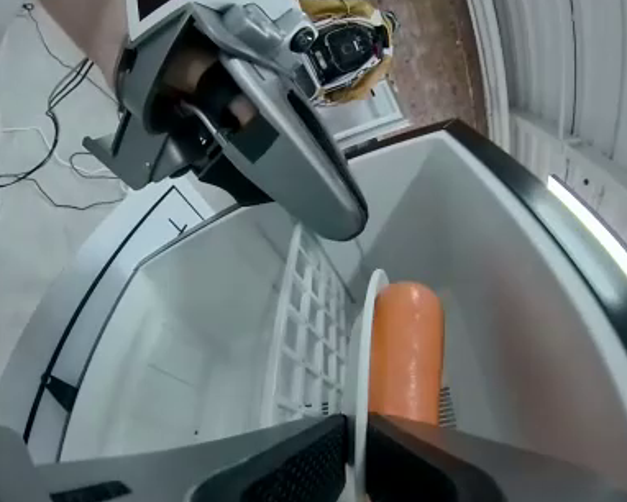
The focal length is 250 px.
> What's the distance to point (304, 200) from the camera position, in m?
I'd say 0.125 m.
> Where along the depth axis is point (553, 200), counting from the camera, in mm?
Maybe 98 mm.
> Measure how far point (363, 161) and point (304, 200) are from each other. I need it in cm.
Looks like 12.2 cm.
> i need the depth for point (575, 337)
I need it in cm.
The camera is 6.3 cm from point (575, 337).
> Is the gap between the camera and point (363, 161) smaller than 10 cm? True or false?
false
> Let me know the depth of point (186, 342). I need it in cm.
Depth: 35.1 cm.
